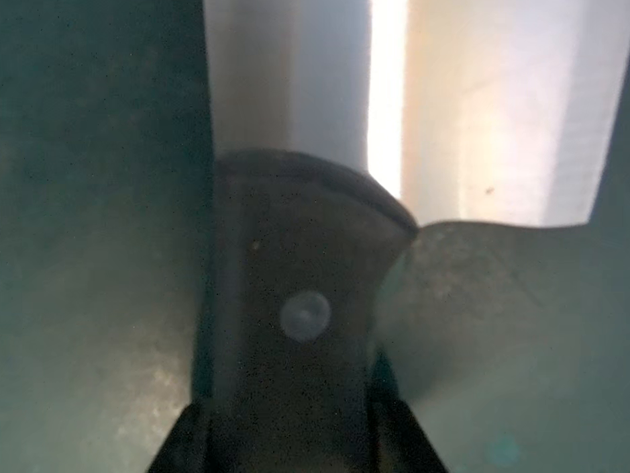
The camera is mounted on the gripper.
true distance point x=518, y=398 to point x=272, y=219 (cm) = 7
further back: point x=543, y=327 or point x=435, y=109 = point x=543, y=327
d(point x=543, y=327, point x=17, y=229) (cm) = 10
